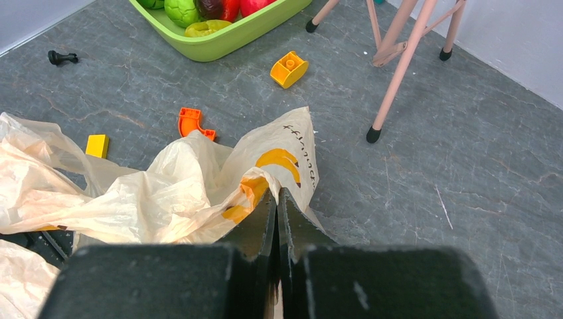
The estimated depth of the point at (125, 135) from the camera is 45.5 cm.
Judging by eye, the point at (527, 187) is 45.6 cm from the camera.
The distance from the camera to the point at (470, 100) comes out to 51.5 cm.
Of the point at (118, 121) and the point at (311, 42), the camera is closer to the point at (118, 121).
From where the picture was taken, the point at (144, 57) is about 51.5 cm away.
Seen from the camera, the point at (281, 75) lies at a depth of 47.7 cm.
